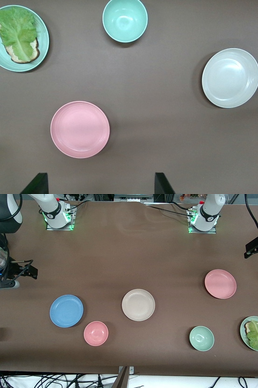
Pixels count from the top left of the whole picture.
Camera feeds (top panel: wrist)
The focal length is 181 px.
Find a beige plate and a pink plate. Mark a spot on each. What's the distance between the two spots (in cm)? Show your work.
Beige plate: at (230, 77), depth ≈ 59.7 cm
Pink plate: at (80, 129), depth ≈ 62.4 cm
Offset in the image plane ≈ 53.2 cm
Depth offset = 62.4 − 59.7 = 2.7 cm
Distance = √(offset in the image plane² + depth offset²) = √(53.2² + 2.7²) = 53.3 cm
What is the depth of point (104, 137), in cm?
61.6
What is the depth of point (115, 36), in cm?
56.8
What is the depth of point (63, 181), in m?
0.657
